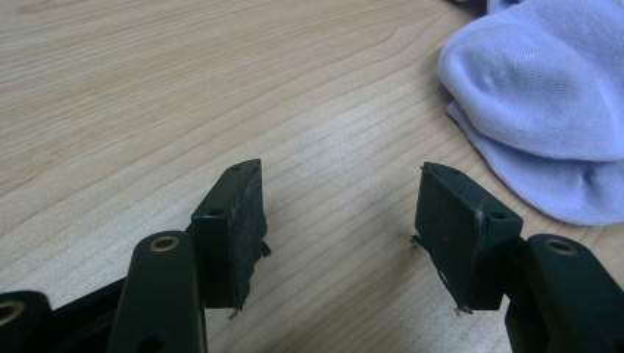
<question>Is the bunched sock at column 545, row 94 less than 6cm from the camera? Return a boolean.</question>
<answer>false</answer>
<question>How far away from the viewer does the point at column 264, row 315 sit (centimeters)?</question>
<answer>9.5</answer>
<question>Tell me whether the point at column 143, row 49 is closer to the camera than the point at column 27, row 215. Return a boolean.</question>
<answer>false</answer>
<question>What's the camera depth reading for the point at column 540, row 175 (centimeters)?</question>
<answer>12.1</answer>
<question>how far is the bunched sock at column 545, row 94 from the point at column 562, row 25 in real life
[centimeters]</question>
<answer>3.3</answer>
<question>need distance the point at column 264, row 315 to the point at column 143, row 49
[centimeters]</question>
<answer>12.6</answer>
